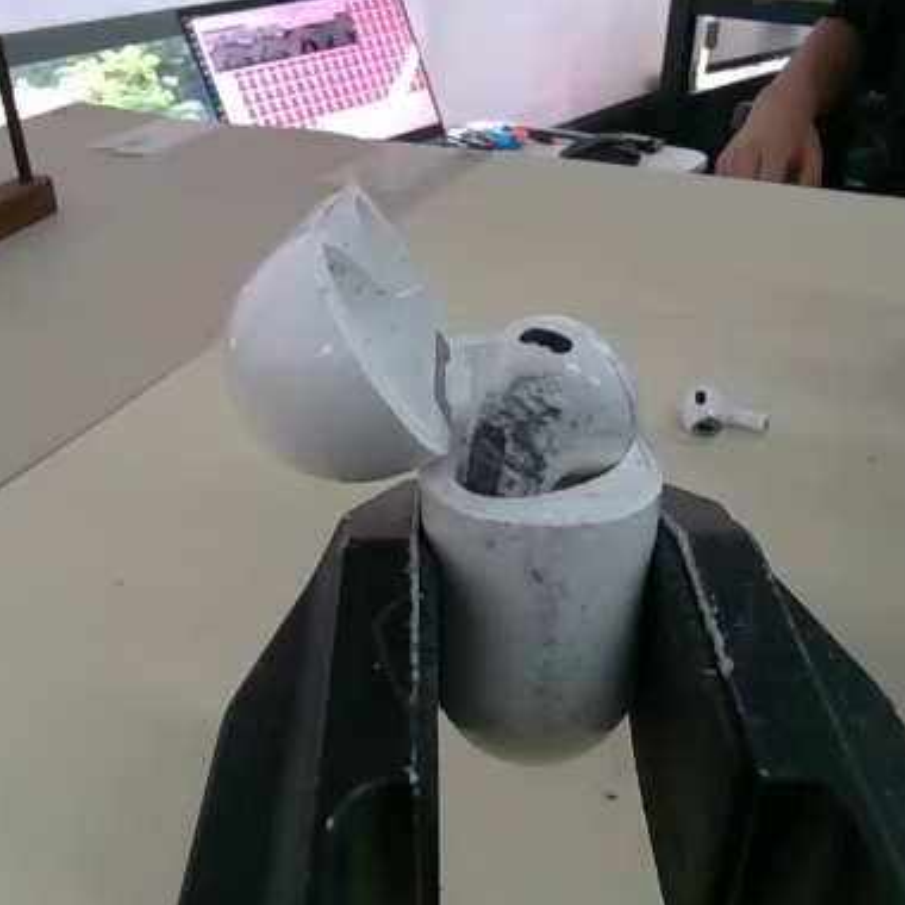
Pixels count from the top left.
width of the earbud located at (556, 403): 0.5 in.
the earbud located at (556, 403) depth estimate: 3.0 in.
